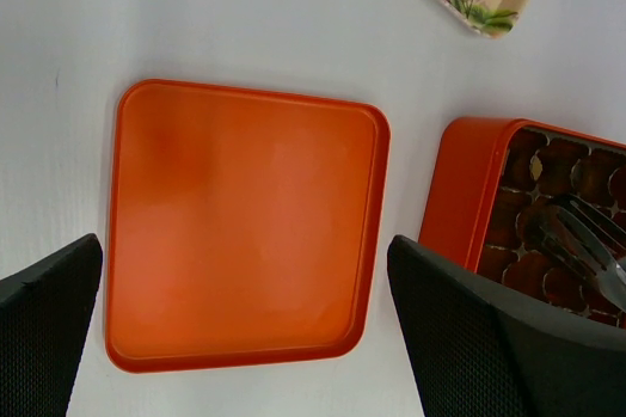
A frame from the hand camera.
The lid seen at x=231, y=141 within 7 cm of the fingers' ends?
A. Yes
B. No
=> B.
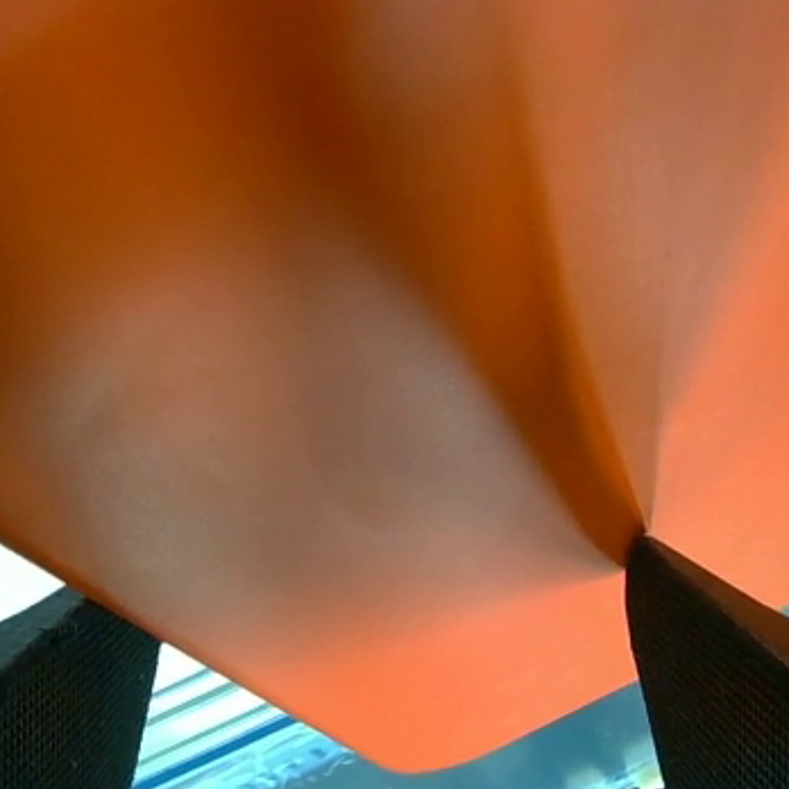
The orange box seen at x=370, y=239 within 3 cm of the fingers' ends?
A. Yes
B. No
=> B.
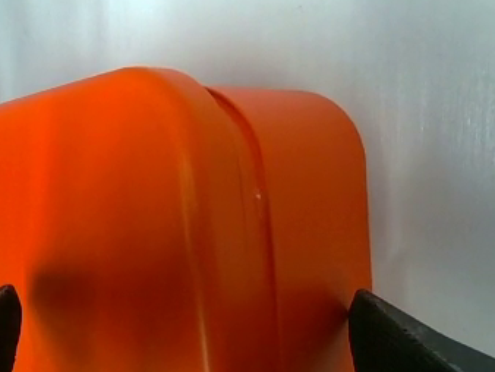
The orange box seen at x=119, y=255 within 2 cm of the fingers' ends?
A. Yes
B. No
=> B.
